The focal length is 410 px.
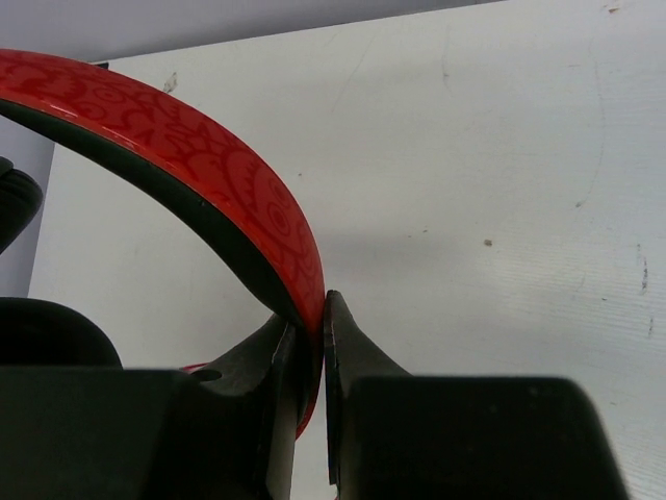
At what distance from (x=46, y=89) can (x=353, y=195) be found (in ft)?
1.112

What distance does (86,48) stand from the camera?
0.622 metres

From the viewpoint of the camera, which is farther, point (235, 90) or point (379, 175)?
point (235, 90)

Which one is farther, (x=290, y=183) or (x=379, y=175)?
(x=290, y=183)

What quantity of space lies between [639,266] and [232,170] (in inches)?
12.60

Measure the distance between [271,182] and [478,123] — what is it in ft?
1.009

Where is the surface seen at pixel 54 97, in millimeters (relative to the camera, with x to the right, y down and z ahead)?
(-58, -33, 84)

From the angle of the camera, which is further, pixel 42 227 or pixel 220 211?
pixel 42 227

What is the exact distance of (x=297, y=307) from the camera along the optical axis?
0.105m

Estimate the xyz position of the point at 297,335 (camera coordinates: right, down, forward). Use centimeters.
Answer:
(-0.9, 2.1, 10.6)

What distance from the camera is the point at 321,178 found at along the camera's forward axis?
0.433 meters

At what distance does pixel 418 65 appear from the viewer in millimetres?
393

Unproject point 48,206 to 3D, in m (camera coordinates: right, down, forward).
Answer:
(-0.481, -0.083, 0.680)

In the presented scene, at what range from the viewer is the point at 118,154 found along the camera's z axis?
8.8cm

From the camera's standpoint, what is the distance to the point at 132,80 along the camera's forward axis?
9.8cm

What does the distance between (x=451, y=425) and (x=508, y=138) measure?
36.2cm

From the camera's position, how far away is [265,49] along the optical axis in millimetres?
488

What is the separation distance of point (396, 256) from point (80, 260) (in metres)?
0.506

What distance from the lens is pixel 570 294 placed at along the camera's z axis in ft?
1.033

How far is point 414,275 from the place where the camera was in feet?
1.230

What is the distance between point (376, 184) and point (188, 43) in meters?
0.365

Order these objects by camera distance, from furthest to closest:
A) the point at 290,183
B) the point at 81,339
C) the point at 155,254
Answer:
1. the point at 155,254
2. the point at 290,183
3. the point at 81,339

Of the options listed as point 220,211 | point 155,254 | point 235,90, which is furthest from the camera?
point 155,254
